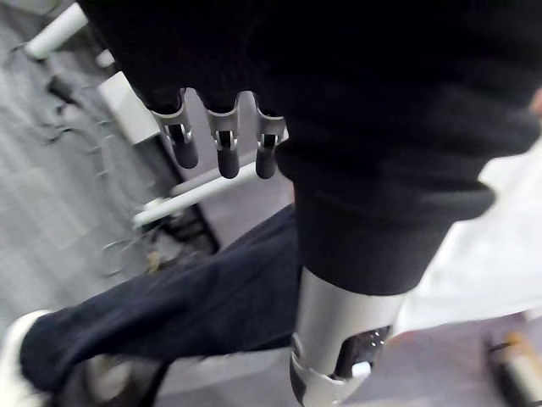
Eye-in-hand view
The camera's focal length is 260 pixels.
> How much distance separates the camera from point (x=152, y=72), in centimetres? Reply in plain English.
Relative to the camera, point (x=152, y=72) sits at a depth of 6.1 centimetres.
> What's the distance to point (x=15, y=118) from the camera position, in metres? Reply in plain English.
Point (x=15, y=118) has a depth from the camera of 0.663 metres.
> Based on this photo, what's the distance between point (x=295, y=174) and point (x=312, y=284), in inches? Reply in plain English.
The straight-line distance between point (x=295, y=174) and point (x=312, y=284) is 1.5 inches.
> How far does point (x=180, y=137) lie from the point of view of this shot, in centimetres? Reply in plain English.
Point (x=180, y=137) appears at a camera distance of 15.4 centimetres.
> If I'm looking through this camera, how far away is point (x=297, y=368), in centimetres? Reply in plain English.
Point (x=297, y=368) is at a depth of 11.1 centimetres.
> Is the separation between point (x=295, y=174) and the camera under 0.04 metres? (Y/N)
N
